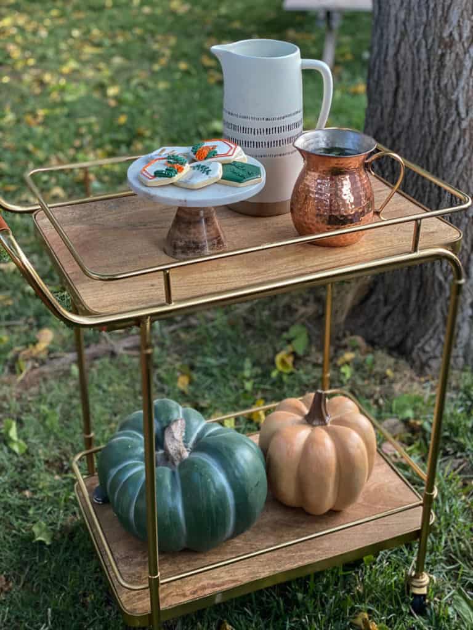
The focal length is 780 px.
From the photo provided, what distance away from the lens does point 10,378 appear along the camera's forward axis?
89.8 inches

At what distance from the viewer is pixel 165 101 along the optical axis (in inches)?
156

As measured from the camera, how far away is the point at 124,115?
3.77 meters

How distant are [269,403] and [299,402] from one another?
1.65 ft

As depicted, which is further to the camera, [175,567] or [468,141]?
[468,141]

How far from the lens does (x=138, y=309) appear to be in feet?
3.56

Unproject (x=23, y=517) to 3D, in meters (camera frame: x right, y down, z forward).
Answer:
(-0.50, 0.47, 1.81)

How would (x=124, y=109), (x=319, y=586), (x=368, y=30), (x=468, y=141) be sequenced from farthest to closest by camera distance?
(x=368, y=30)
(x=124, y=109)
(x=468, y=141)
(x=319, y=586)

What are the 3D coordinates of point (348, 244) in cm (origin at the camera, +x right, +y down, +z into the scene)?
(18, -12, 127)

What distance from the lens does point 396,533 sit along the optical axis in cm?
155

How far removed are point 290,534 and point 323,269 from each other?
0.61m

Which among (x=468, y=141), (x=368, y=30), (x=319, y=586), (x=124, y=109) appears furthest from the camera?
(x=368, y=30)

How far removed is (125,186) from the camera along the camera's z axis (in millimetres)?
3217

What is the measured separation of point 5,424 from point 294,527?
0.89 metres

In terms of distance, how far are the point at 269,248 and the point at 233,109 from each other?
0.33m

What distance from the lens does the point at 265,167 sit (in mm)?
1361

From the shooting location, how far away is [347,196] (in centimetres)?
124

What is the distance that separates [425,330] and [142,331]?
4.29 feet

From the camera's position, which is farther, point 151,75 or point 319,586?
point 151,75

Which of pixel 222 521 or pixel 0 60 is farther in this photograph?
pixel 0 60

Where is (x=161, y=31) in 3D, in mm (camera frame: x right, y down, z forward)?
(-488, -1848, 5051)

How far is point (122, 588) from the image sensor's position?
4.66ft

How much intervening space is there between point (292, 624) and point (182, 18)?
15.2ft
